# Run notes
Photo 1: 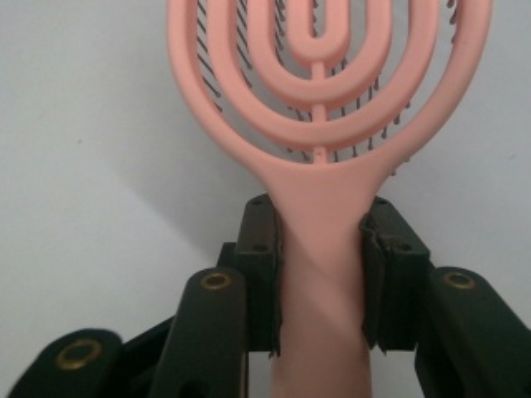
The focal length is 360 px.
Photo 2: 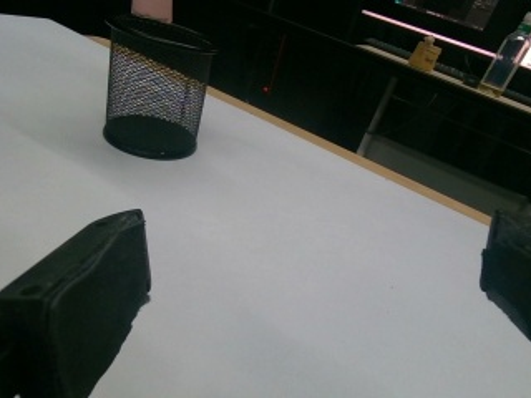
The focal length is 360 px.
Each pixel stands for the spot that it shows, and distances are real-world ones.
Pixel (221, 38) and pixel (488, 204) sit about 142.3 cm from each other.
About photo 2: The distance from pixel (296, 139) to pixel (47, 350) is 42.1 cm.
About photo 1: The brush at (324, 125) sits 8.5 cm from the camera.
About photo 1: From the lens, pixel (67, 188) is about 13.8 cm away.
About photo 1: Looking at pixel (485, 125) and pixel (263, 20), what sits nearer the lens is pixel (263, 20).
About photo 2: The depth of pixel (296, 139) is 45.9 cm.
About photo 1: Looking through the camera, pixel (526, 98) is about 15.2 cm away.
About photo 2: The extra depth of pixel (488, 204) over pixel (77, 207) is 132.3 cm.
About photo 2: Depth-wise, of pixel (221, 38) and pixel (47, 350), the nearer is pixel (47, 350).
